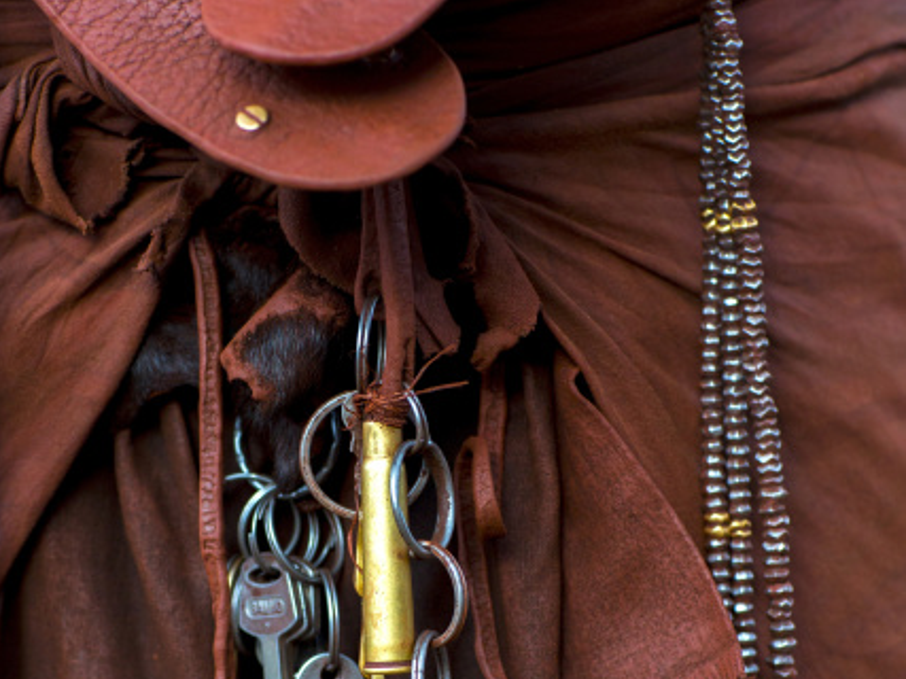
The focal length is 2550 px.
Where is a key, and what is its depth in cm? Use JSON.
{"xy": [272, 648], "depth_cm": 67.5}
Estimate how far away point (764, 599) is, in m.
0.679
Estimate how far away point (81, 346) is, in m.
0.674
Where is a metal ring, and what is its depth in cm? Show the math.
Position in the image: (308, 457)
Endpoints: (319, 406), (325, 510)
Size in pixels = sqrt((325 - 319)^2 + (510 - 406)^2) = 104 px
Real size: about 2.6 cm
Distance from the camera = focal length * real size / size in pixels = 2550 * 2.6 / 104 = 63.8 cm
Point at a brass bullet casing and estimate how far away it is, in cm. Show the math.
Position in the image: (382, 559)
Endpoints: (374, 421), (389, 673)
Size in pixels = sqrt((389 - 374)^2 + (673 - 421)^2) = 252 px
Real size: about 6.3 cm
Distance from the camera = focal length * real size / size in pixels = 2550 * 6.3 / 252 = 63.8 cm
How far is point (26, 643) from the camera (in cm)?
69.6
